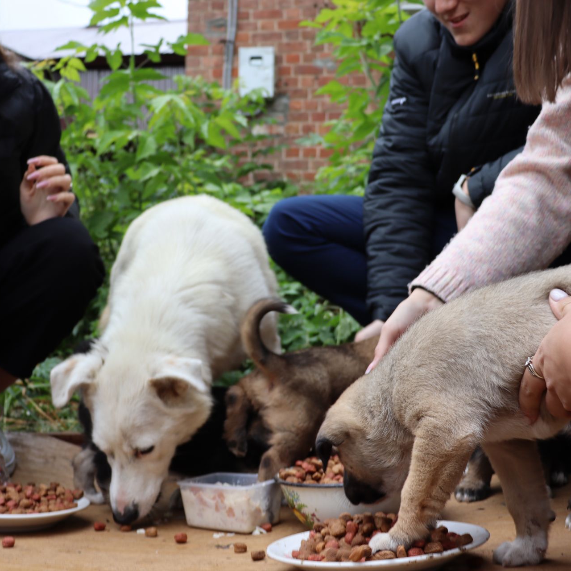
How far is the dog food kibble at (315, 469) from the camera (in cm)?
281.4
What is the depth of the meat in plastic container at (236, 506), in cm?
288.5
